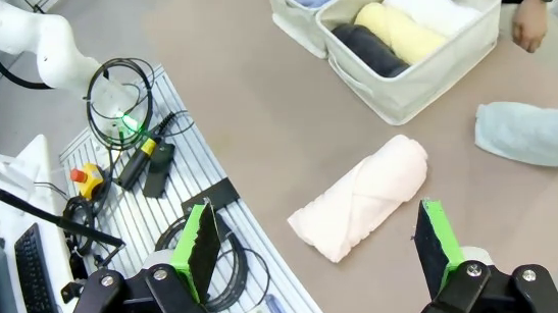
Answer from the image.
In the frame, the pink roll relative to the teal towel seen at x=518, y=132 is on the left.
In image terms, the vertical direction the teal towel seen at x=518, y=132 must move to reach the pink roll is down.
